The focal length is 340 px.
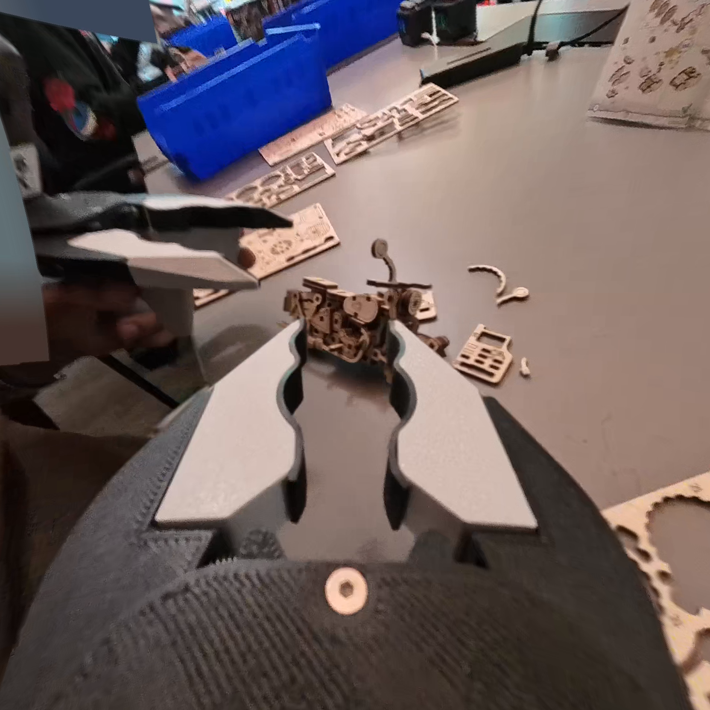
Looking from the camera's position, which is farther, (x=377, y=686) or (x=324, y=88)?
(x=324, y=88)

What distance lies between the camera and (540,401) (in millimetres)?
185

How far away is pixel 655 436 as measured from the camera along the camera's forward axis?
16.0cm

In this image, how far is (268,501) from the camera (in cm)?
6.7

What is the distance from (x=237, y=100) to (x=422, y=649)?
0.65m

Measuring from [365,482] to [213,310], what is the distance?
22.6 cm

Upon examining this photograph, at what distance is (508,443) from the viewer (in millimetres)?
79

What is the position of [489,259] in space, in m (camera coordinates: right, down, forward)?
(0.101, -0.072, 0.260)

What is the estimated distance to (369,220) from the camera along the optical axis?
1.122ft

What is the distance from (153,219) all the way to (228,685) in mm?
255

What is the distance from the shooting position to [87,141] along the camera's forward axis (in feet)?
2.83

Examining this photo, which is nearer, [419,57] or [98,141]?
[419,57]

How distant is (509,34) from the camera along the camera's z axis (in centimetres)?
55.2

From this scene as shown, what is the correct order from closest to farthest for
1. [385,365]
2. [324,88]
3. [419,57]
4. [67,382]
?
[385,365], [324,88], [419,57], [67,382]

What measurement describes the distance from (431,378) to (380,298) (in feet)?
0.36

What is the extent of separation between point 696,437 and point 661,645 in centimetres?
15.2

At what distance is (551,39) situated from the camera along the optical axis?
1.597 feet

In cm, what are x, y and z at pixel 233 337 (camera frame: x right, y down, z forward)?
(-10.3, -1.5, 29.0)

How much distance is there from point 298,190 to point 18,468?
1.221 feet

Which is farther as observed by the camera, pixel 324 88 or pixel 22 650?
pixel 324 88

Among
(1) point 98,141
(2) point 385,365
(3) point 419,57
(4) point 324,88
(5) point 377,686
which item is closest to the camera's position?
(5) point 377,686

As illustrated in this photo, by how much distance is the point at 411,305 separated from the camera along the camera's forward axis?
0.19 meters

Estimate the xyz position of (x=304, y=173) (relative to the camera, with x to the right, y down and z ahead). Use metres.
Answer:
(-0.066, -0.238, 0.449)
